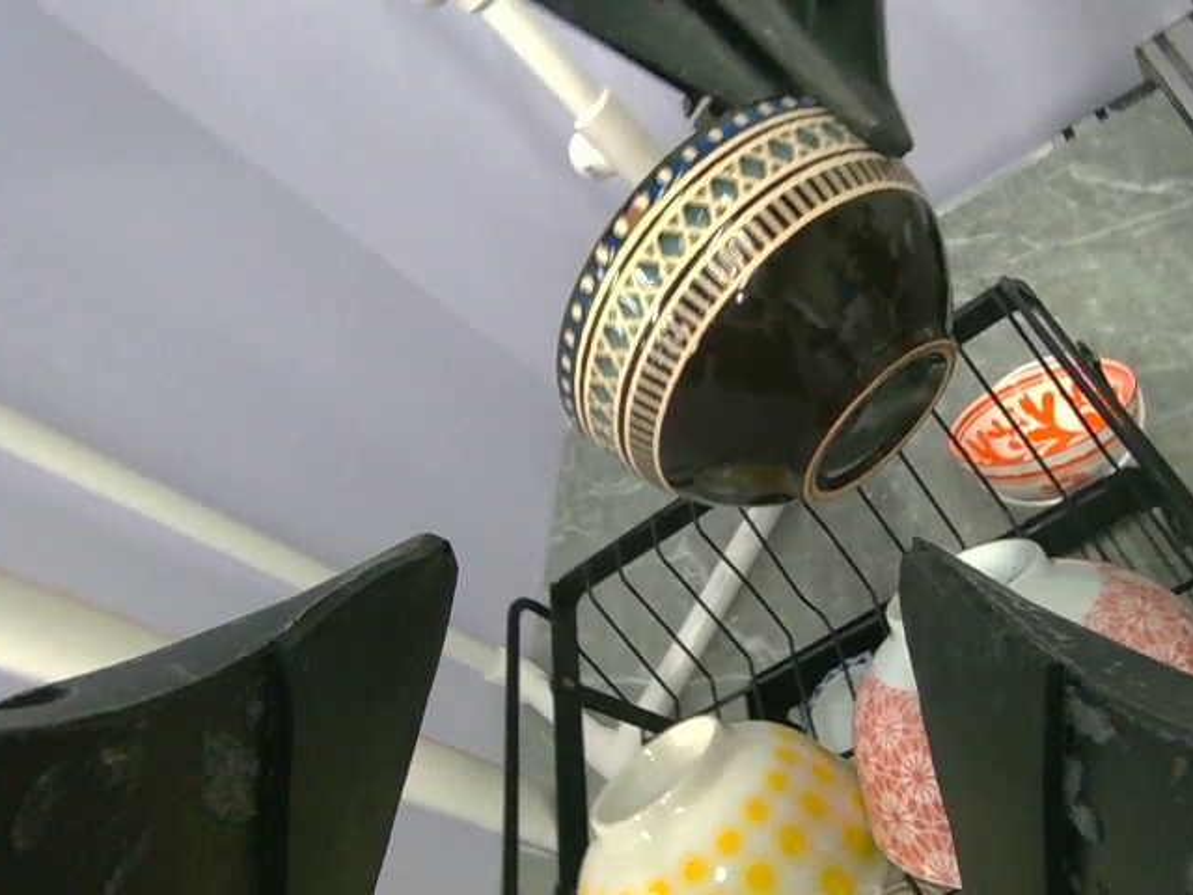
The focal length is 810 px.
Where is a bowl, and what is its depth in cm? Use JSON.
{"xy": [755, 358], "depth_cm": 17.7}
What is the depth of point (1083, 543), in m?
0.48
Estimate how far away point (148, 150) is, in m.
0.70
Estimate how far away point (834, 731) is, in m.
0.46
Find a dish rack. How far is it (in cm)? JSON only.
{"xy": [1134, 523], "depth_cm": 49.0}
